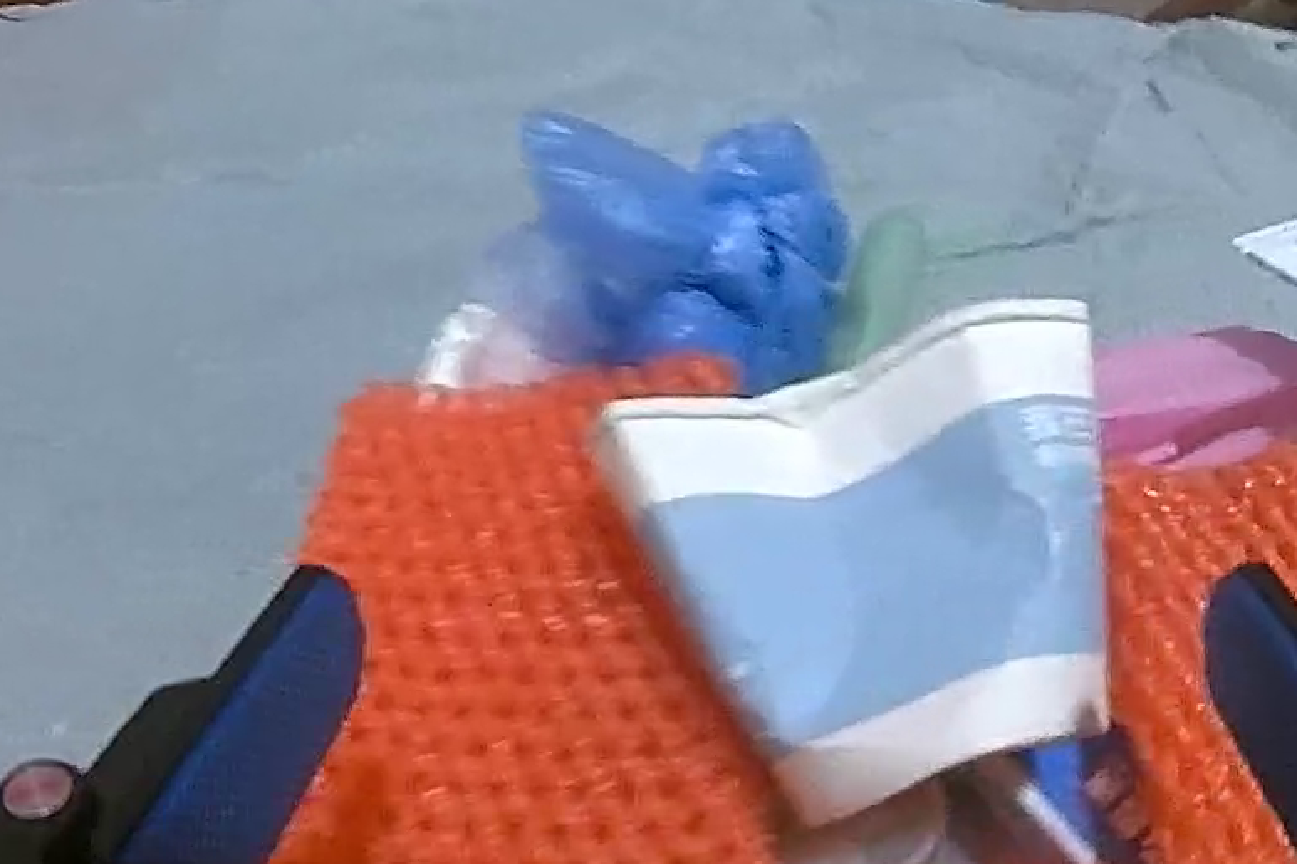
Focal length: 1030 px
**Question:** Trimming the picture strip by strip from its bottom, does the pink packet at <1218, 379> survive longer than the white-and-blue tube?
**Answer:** Yes.

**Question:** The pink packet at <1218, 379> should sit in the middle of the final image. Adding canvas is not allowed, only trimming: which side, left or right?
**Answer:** Left.

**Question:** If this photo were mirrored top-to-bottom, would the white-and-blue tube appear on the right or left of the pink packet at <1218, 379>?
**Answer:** Left.

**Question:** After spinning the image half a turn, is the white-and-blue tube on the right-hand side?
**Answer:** No.

